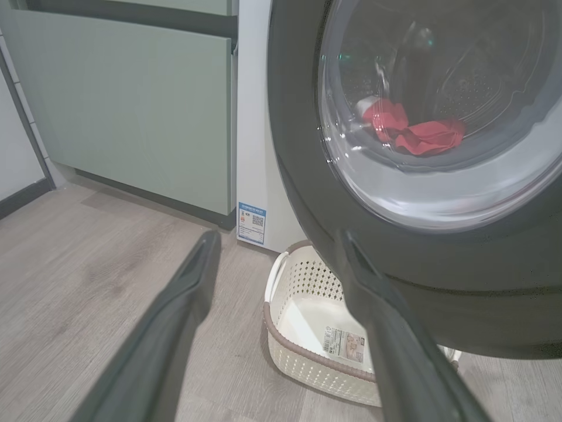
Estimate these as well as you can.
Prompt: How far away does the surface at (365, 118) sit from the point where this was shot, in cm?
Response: Roughly 53.3 cm.

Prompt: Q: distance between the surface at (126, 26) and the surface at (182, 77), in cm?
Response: Roughly 13.7 cm.

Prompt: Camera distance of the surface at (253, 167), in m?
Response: Estimated at 0.603 m.

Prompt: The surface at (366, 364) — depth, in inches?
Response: The depth is 21.4 in.

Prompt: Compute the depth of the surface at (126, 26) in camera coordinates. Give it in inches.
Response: 21.4 in, roughly.

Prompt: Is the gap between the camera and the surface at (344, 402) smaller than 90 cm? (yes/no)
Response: yes

